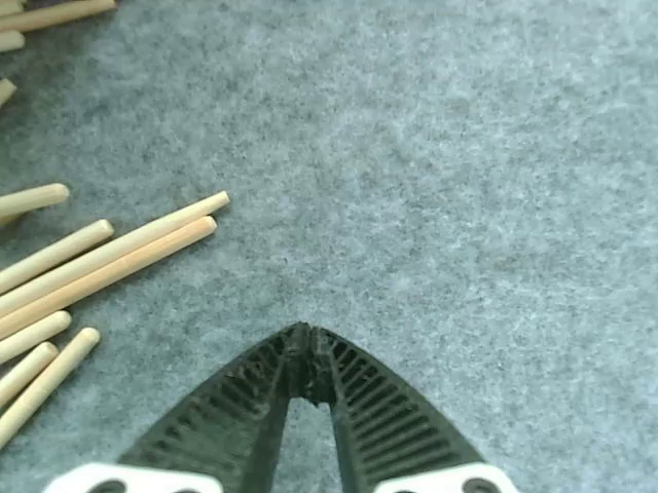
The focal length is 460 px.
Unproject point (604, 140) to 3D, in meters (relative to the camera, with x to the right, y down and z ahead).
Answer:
(0.083, -0.034, 0.147)

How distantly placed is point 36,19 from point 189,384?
12.9 centimetres

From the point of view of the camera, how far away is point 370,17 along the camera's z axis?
15.6 centimetres

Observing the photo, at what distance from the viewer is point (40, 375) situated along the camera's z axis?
0.435 feet

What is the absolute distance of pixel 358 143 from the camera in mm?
148

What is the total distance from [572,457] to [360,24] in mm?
148

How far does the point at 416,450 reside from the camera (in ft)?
0.261

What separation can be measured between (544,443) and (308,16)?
0.497 feet

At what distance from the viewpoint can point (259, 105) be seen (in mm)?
151

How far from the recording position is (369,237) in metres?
0.143

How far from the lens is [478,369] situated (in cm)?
13.6

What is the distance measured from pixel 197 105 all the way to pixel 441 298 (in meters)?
0.099

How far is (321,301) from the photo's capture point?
14.0 cm

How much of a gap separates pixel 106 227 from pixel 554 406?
14.1cm

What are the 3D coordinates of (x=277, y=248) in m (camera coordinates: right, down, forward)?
(-0.020, 0.000, 0.142)

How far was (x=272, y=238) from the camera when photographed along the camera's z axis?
14.3 centimetres

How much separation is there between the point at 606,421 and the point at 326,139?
0.118m

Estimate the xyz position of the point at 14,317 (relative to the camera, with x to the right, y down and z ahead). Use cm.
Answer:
(-9.2, 2.0, 13.1)
